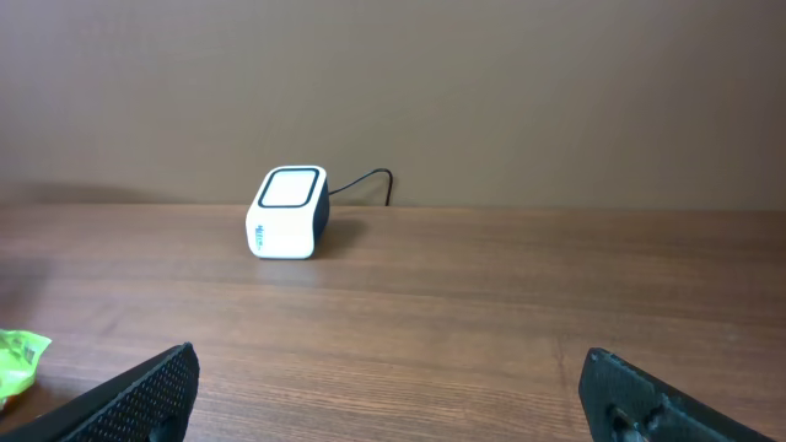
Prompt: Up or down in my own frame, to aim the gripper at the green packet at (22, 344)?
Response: down

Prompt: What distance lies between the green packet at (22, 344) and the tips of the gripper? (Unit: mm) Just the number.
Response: 375

